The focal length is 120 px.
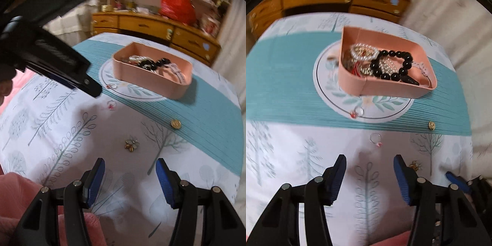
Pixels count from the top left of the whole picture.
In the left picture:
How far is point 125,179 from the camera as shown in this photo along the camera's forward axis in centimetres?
15.0

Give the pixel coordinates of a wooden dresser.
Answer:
(148, 24)

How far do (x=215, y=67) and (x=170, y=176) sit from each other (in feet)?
2.542

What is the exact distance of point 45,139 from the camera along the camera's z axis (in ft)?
0.589

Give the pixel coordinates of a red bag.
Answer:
(177, 9)

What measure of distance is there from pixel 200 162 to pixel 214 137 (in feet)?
0.228

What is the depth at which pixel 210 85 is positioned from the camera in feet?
0.869

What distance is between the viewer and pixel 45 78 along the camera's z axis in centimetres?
27.2

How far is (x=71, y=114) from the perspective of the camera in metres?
0.206

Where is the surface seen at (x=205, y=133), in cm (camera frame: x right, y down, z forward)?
(16.2, 1.9, 18.6)

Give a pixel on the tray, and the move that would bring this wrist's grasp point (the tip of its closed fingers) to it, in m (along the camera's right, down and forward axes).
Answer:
(148,83), offset (0.042, -0.125, 0.094)

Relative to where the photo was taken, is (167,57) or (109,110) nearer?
(109,110)

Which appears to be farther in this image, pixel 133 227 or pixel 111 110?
pixel 111 110

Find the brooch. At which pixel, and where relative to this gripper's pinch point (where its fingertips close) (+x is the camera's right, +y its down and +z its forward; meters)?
[132, 144], offset (0.005, -0.011, 0.050)

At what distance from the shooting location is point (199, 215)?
112 mm

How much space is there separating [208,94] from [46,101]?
40.8 cm

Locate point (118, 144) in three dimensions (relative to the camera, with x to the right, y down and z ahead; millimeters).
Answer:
(-7, 33, 177)

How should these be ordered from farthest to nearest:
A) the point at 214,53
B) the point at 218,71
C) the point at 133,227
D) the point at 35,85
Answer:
1. the point at 214,53
2. the point at 218,71
3. the point at 35,85
4. the point at 133,227

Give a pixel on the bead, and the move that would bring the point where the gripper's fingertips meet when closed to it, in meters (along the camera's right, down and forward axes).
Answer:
(175, 124), offset (0.084, -0.043, 0.064)

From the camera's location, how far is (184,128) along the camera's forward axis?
19.2 centimetres

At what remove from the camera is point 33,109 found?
0.707 feet

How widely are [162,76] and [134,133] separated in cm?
11.5
